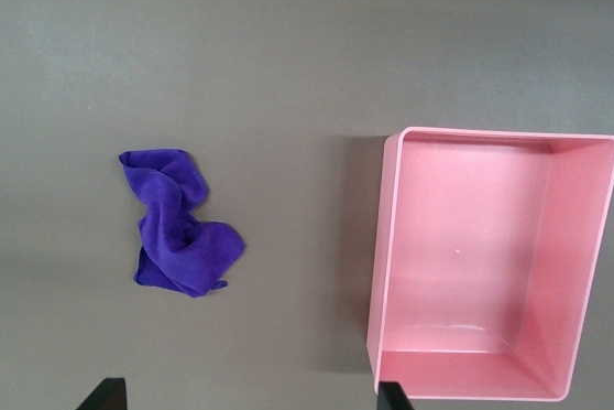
If the hand keeps moving straight where it points, how far until the fingertips are level with the cloth at (187, 254)?
A: 532 millimeters
B: 347 millimeters
B

If the gripper were to line up with the cloth at (187, 254), would it shift left or right?
A: left
B: right
A

